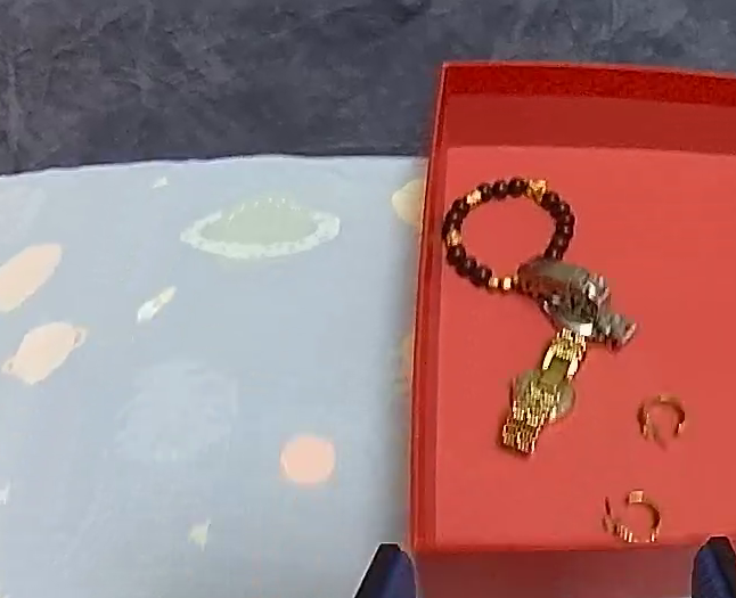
(1) Which is further off, pixel (291, 107) or pixel (710, 465)? Reply in plain English.
Solution: Between pixel (291, 107) and pixel (710, 465), the object deeper in the scene is pixel (291, 107).
(2) Determine whether pixel (303, 78) is located at a distance greater than 400 mm from the camera. Write 1 for yes and 0 for no.
Solution: 1
(3) What's the distance to pixel (269, 407) from the camera position in millimeters? No need to be exact. Reply in plain English.
Solution: In this image, the depth of pixel (269, 407) is roughly 256 mm.
(4) How far off is pixel (710, 465) from pixel (135, 317) in millimeters? No need to be exact. Reply in plain English.
Solution: The real-world distance between pixel (135, 317) and pixel (710, 465) is approximately 238 mm.
(5) Next, the distance between pixel (325, 587) and pixel (406, 3). [millimeters] No need to be exact. Reply in plain English.
Solution: Measured point to point, pixel (325, 587) and pixel (406, 3) are 659 mm apart.
(6) Looking at this photo, is pixel (406, 3) or pixel (135, 317) farther from where the picture was taken? Reply in plain English.
Solution: In terms of distance to the camera, between pixel (406, 3) and pixel (135, 317) the larger belongs to pixel (406, 3).
